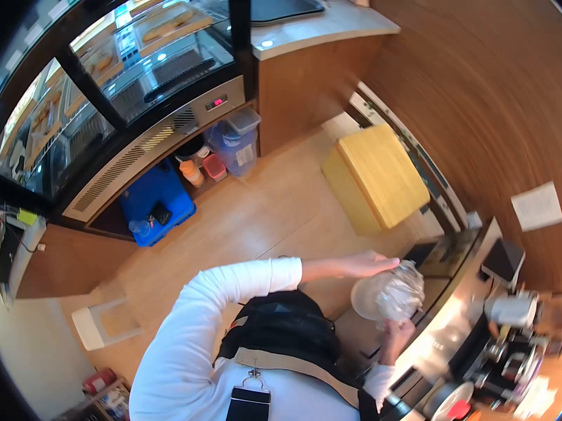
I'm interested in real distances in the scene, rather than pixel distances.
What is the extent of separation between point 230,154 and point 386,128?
0.904 meters

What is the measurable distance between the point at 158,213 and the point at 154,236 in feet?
0.416

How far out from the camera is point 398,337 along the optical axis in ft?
1.123

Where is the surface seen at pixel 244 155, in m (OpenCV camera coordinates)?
(-0.176, -0.263, 1.003)

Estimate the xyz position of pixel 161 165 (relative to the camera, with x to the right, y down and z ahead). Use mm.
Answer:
(-674, -250, 1061)

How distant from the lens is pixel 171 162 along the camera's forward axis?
108.1 centimetres

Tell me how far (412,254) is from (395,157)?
1.141m

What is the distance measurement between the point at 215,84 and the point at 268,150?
2.138ft

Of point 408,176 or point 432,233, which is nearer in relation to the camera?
point 408,176

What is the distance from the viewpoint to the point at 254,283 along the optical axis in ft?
1.106

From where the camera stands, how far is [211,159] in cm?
113.7

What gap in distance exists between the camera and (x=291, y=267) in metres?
0.351

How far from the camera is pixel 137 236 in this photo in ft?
3.295

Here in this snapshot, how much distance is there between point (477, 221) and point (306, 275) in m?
1.186

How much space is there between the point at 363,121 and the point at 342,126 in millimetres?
187

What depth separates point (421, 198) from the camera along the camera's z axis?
3.371 ft

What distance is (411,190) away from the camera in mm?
1029

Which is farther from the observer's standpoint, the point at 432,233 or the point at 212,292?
the point at 432,233

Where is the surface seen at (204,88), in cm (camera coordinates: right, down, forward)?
(-24.2, -37.3, 56.1)

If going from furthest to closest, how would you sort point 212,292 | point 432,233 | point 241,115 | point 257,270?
point 432,233, point 241,115, point 257,270, point 212,292

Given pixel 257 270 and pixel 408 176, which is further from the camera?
pixel 408 176

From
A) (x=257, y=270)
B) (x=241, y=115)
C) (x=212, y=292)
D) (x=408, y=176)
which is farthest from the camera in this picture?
(x=408, y=176)

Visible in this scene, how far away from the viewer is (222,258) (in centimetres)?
131.2
